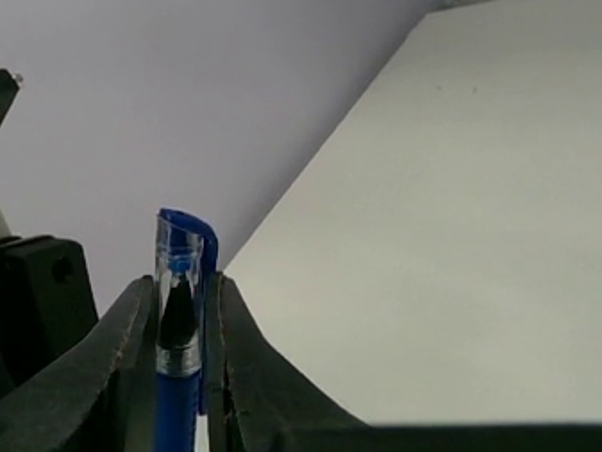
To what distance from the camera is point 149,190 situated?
751 millimetres

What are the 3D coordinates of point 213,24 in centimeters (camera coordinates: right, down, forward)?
(-9.5, -21.9, 75.7)

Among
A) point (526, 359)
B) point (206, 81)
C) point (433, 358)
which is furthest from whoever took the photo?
point (206, 81)

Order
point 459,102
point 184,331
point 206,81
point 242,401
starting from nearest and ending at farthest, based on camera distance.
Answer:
point 242,401 → point 184,331 → point 459,102 → point 206,81

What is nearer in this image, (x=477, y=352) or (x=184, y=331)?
(x=184, y=331)

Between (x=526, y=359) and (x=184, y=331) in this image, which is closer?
(x=184, y=331)

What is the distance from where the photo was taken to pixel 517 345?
1.474 feet

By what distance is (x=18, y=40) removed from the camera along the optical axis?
0.656 meters

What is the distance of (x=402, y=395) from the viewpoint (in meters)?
0.481

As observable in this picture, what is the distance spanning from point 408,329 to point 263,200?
0.343 m

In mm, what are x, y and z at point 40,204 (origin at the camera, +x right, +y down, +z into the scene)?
(-265, -22, 693)

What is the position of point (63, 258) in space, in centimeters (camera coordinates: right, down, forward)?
(-7.1, 1.0, 20.5)

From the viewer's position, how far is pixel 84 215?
719 mm

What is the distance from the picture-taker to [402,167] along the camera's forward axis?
66.2cm

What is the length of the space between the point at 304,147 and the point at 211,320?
2.384 ft

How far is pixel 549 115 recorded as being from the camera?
576 millimetres

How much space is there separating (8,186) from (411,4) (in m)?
0.528

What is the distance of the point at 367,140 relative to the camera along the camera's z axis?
29.07 inches

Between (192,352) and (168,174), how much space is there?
0.637 m

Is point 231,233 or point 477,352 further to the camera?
point 231,233

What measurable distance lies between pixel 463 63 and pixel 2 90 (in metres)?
0.590

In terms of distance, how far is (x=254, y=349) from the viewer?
10.4cm

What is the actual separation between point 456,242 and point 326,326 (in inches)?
4.82
